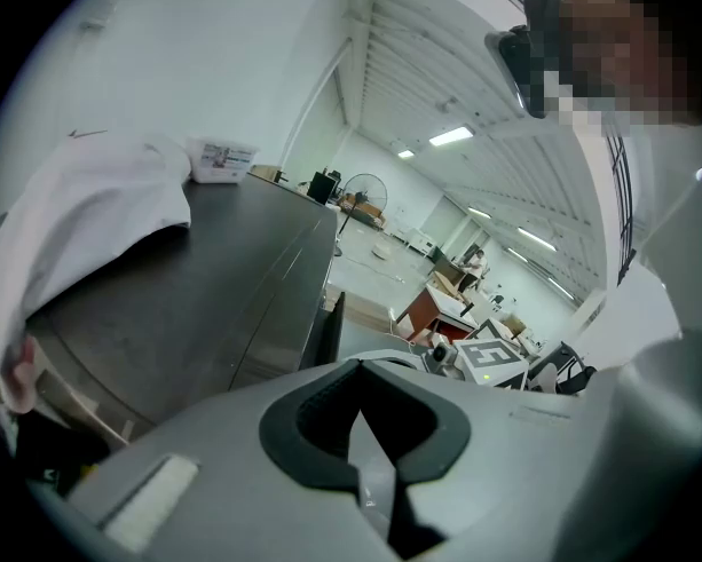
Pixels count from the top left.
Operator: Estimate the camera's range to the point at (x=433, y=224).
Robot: It's about 484.6 centimetres away.
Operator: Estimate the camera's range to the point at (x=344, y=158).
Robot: It's about 459.6 centimetres away.
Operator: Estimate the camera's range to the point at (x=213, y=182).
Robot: It's about 27.2 centimetres away.
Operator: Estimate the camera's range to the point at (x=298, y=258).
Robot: It's about 22.9 centimetres away.
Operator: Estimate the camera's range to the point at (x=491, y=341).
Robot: It's about 16.1 centimetres away.
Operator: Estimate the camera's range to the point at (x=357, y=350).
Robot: It's about 123.2 centimetres away.
